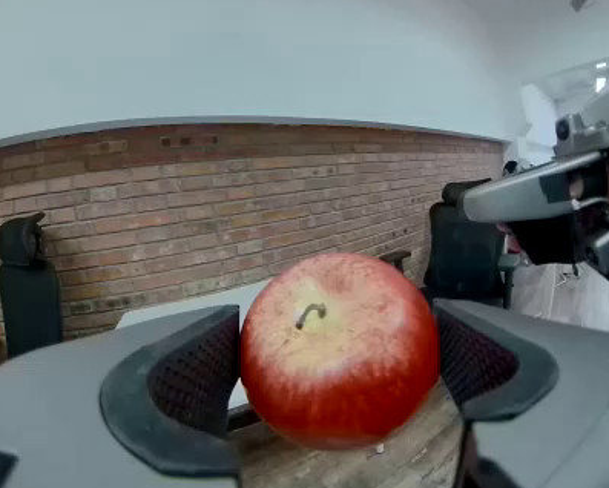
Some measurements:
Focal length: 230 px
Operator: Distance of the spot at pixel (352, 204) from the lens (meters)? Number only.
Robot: 1.147
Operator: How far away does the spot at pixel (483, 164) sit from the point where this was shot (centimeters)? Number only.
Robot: 174.4
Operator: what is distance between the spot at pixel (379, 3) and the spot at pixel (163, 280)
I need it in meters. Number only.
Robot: 1.790
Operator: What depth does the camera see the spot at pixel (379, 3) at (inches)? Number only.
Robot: 33.5
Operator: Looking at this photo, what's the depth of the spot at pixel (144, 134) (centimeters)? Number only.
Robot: 74.6
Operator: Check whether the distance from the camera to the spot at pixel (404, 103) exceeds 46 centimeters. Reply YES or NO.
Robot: YES
